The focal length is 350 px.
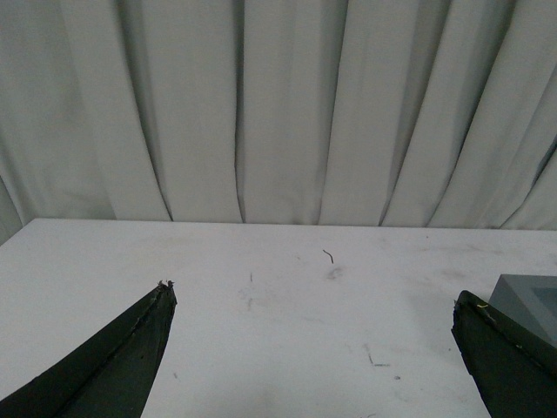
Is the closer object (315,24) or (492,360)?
(492,360)

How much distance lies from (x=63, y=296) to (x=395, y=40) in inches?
21.13

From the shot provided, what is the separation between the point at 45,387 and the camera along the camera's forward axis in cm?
6.2

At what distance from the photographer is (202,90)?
46.0cm

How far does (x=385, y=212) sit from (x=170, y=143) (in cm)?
37.2

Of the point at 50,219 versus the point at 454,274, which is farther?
the point at 50,219

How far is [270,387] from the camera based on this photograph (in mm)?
353

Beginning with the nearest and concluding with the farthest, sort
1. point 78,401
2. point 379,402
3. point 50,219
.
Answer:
point 78,401 < point 379,402 < point 50,219

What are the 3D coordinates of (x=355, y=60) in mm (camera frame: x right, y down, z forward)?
(98, -194, 438)

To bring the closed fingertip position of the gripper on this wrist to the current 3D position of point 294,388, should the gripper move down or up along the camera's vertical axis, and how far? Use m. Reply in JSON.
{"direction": "down", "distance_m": 0.157}

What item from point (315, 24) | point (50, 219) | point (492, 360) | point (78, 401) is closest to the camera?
point (78, 401)

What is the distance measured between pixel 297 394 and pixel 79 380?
0.326 metres

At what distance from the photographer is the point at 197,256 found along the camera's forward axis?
1.734ft

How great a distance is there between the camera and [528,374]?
73 millimetres

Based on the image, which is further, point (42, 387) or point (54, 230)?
point (54, 230)

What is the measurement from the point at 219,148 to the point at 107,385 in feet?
1.519

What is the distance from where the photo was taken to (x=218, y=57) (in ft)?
1.432

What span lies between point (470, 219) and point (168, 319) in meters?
0.632

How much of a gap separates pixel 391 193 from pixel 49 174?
1.831ft

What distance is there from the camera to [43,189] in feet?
1.888

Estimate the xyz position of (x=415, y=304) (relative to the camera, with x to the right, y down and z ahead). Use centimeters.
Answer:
(18.3, 12.0, 46.2)

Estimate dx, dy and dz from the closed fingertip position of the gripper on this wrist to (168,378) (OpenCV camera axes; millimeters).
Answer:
(-121, 147, 252)

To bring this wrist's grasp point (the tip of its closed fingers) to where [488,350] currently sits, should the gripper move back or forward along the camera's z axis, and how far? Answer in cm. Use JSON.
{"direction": "back", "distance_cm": 1.8}

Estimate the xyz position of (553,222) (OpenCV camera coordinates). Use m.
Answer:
(0.497, 0.015, 0.620)

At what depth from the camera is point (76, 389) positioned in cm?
6.2

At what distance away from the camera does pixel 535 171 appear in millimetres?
546

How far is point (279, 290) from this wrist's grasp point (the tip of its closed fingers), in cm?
38.2
